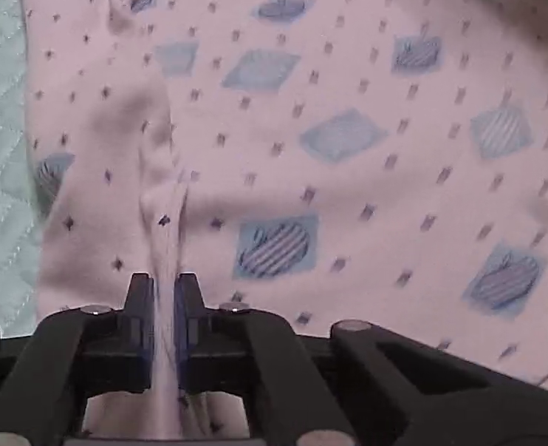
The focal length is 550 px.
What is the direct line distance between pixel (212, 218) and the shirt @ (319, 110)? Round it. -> about 7 centimetres
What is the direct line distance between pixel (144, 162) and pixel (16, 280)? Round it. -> about 6 centimetres
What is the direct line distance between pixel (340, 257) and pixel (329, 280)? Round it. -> about 1 centimetre
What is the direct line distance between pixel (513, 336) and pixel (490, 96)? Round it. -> about 11 centimetres
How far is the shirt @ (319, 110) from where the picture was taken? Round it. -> about 22 centimetres
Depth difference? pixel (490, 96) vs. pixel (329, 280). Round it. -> about 5 centimetres
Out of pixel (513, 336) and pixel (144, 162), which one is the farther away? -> pixel (144, 162)
